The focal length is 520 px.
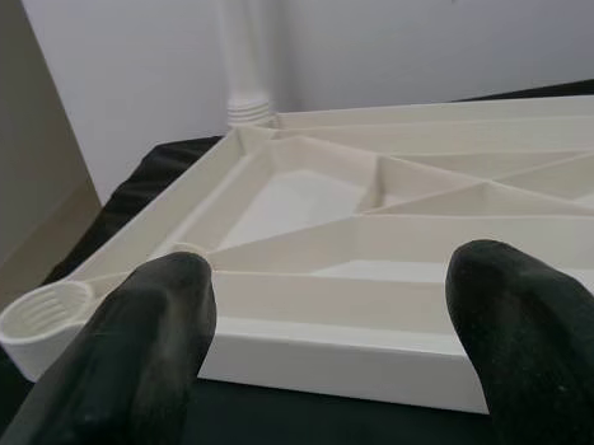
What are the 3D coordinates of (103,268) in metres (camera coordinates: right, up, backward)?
(-0.122, -0.029, -0.325)

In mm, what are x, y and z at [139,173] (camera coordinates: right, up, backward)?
(-174, 54, -572)

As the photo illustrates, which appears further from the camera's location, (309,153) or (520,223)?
(309,153)

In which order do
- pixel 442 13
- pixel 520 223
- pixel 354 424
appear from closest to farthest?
1. pixel 354 424
2. pixel 520 223
3. pixel 442 13

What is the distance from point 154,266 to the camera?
0.092 meters

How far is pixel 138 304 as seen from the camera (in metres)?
0.075

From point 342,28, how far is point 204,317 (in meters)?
0.614

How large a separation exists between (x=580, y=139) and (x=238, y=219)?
11.40 inches

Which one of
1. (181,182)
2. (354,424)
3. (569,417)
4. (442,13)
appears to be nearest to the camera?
(569,417)

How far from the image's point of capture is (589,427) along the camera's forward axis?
0.193 ft

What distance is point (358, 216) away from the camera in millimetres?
340

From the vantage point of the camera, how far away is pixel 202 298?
0.094 meters

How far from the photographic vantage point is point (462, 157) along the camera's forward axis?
1.349 feet

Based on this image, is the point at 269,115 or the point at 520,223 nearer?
the point at 520,223

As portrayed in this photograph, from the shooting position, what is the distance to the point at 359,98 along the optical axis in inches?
27.14

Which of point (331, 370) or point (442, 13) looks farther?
point (442, 13)

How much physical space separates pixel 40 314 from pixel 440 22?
1.848 ft

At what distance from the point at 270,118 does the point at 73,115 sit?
12.71 inches

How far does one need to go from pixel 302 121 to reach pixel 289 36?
0.527ft

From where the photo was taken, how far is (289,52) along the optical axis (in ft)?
2.171

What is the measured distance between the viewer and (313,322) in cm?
29.1

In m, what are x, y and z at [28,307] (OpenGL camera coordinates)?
(-0.150, -0.047, -0.287)

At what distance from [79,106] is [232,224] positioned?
416 mm
